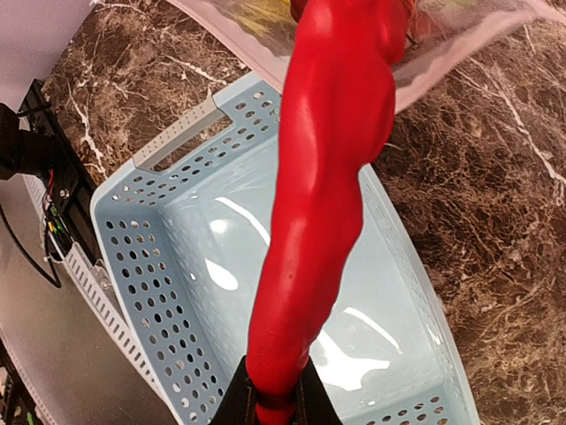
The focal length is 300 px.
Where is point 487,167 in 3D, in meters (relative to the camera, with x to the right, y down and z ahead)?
(0.180, -0.038, 0.210)

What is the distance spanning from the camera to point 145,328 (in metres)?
0.218

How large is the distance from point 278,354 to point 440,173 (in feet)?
0.717

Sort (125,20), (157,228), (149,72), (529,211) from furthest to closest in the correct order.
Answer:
(125,20) → (149,72) → (157,228) → (529,211)

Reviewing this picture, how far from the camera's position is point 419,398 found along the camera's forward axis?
0.670ft

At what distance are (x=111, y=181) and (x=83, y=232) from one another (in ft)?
0.584

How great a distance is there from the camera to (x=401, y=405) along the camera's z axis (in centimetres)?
20.8

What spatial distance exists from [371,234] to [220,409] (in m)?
0.200

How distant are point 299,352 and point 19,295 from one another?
0.598 metres

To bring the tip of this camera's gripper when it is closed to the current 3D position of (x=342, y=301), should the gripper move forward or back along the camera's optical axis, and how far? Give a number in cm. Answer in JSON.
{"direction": "forward", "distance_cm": 14.8}

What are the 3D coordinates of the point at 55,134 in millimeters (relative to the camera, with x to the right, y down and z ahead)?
(-333, -120, 366)

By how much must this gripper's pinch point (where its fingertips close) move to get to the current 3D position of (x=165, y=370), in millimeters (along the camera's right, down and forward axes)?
(-89, 76, 120)

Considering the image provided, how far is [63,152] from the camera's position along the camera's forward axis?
35.3 centimetres

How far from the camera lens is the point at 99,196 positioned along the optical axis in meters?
0.223

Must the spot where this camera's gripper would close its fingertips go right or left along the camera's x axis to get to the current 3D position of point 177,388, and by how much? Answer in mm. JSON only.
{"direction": "left", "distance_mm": 81}

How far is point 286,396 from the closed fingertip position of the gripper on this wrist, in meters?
0.027

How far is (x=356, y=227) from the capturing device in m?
0.063

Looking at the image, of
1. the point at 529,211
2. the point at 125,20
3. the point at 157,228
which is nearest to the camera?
the point at 529,211

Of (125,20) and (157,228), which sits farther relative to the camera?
(125,20)

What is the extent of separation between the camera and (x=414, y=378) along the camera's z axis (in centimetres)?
21.8

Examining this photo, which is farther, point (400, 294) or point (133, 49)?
point (133, 49)

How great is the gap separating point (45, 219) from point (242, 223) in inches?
13.40

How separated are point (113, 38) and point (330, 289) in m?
0.465

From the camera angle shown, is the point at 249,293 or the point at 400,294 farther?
the point at 249,293

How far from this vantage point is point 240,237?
271 mm

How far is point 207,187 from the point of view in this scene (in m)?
0.283

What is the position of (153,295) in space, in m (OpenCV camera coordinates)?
(-0.106, 0.072, 0.244)
